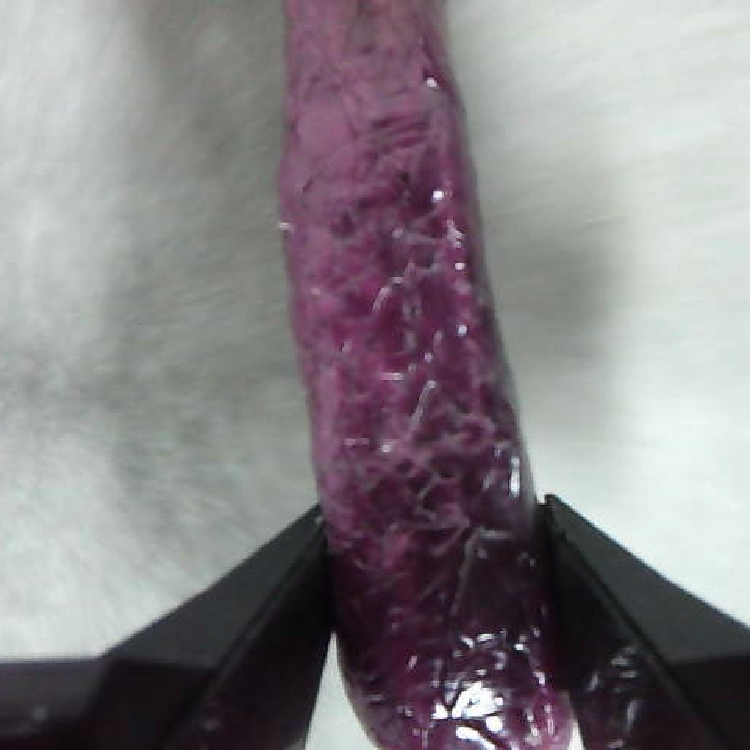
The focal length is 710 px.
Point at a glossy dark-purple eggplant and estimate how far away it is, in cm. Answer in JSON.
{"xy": [413, 424], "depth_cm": 10.5}
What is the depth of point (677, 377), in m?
0.185
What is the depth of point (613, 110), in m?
0.179
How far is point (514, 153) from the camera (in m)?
0.177
